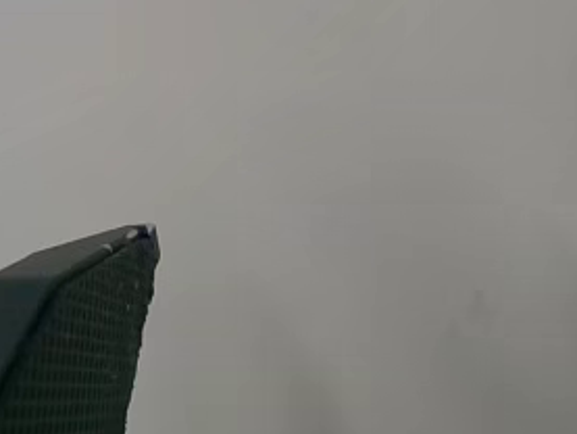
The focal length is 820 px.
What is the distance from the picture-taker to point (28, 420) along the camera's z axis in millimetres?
67

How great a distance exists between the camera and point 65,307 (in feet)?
0.246

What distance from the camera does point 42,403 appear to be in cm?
7.0

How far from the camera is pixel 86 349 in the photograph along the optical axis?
8.0 centimetres

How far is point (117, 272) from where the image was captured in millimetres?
90

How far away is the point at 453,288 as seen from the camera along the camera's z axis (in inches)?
6.15
